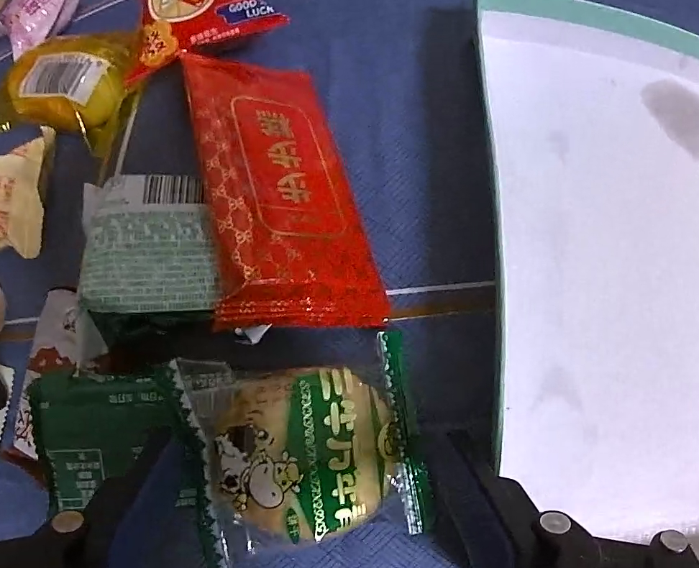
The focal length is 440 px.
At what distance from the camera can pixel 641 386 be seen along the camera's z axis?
5.20 inches

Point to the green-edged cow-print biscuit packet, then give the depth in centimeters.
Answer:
(305, 456), 10.5 centimeters

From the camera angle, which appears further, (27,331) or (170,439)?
(27,331)

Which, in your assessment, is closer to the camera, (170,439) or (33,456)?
(170,439)

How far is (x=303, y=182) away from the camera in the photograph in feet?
0.48

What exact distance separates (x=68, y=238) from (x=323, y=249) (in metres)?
0.13

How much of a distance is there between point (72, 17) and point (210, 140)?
238mm

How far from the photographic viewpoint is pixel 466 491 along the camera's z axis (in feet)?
0.27

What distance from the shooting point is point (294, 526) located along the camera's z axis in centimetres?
10.1

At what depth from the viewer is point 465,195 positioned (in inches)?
6.32

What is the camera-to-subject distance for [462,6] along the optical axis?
0.628 feet

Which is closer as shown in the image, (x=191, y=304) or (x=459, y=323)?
(x=191, y=304)

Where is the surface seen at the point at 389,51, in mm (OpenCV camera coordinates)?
(21, -108, 185)

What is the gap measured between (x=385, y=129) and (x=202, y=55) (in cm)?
8.6

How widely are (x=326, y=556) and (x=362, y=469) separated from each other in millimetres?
49

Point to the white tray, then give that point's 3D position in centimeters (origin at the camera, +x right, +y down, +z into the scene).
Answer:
(672, 268), at (13.0, -0.9, 14.2)

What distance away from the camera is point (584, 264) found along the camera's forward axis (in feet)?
0.48

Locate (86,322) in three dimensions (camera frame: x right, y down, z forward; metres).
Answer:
(-0.081, 0.011, 0.119)

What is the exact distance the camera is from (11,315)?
16.7 centimetres
